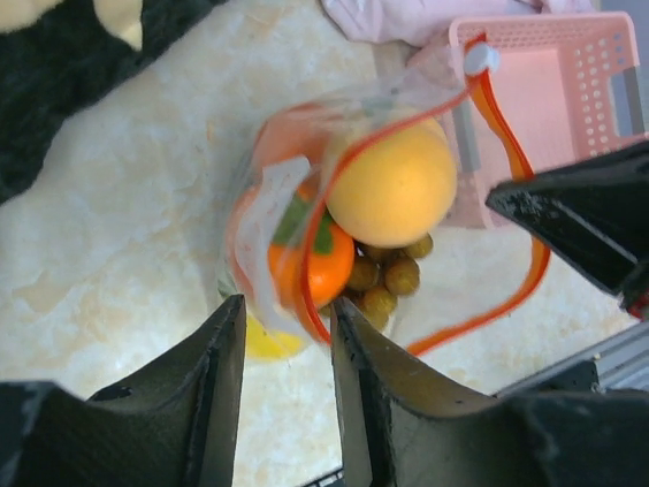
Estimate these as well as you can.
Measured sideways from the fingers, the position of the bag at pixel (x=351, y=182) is 0.033 metres right.
